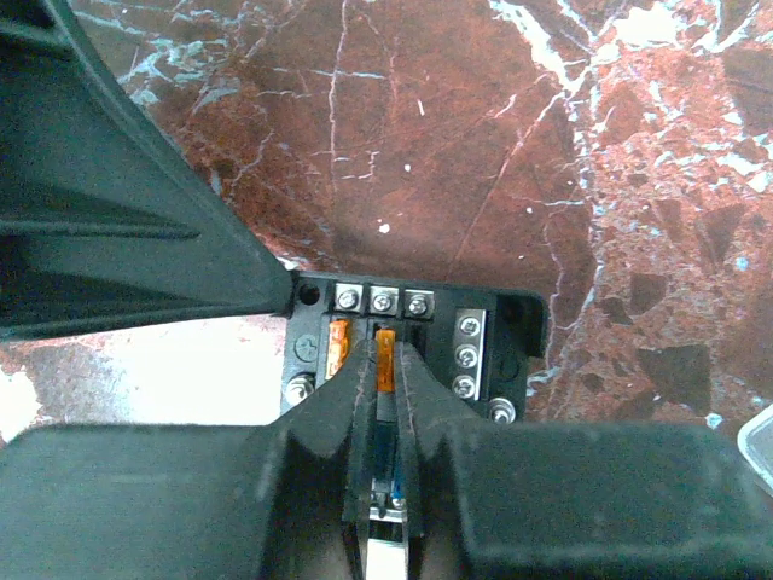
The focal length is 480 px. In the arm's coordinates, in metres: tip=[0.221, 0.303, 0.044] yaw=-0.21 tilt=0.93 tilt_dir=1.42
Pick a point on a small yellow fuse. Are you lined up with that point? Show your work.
Small yellow fuse: at (384, 337)
Where the gripper would land, going straight down: (382, 345)
Offset right in the picture ~ 0.003 m
Offset up in the picture ~ 0.004 m
Picture right, in the arm's axes = (cos(yaw), sin(yaw)) = (cos(-0.21), sin(-0.21)) = (0.978, -0.208)
Picture up, in the arm's axes = (-sin(yaw), cos(yaw)) = (0.208, 0.978)
Move = offset right * picture right + offset up * picture up = 0.003 * (0.978, -0.208) + 0.004 * (0.208, 0.978) = (0.004, 0.003) m
Target = tip + move = (0.221, 0.303) + (0.004, 0.003) = (0.225, 0.306) m
Distance to move = sqrt(0.004**2 + 0.003**2) = 0.005 m
Lined up (within 0.02 m)? 0.005 < 0.02, so yes
